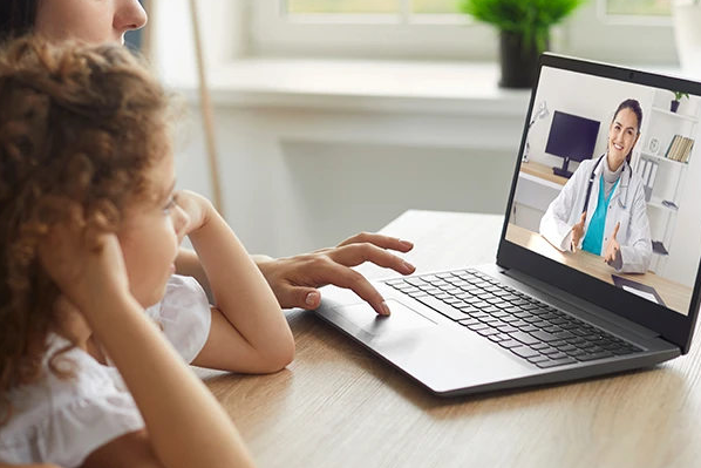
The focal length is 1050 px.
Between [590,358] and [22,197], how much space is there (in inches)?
19.7

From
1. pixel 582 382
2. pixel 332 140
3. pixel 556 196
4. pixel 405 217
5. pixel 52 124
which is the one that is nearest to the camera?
pixel 52 124

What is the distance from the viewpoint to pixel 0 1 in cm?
99

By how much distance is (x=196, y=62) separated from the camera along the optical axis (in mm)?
2250

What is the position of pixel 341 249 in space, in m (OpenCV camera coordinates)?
(-0.01, 0.02, 1.10)

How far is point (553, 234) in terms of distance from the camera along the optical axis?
106 centimetres

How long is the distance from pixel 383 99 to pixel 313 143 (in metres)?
0.27

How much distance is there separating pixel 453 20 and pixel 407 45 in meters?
0.12

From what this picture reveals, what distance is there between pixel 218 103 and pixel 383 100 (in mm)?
375

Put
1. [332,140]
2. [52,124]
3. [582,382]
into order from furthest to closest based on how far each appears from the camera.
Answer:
[332,140], [582,382], [52,124]

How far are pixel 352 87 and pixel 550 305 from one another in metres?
1.19

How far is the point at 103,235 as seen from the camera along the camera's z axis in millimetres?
614

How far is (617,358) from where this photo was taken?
0.88 meters

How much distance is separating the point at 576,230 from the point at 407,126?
1091 millimetres

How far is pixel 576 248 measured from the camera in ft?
3.35

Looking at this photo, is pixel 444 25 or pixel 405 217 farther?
pixel 444 25

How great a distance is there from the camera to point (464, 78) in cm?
221

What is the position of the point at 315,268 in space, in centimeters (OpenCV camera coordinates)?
(-3, 3, 106)

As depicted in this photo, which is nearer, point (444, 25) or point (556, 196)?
point (556, 196)

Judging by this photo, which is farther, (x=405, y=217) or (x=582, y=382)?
(x=405, y=217)

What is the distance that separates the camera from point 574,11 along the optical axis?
7.11 ft

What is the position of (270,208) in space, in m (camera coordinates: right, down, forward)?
(-0.17, -0.06, 2.29)

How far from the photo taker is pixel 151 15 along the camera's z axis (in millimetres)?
2191
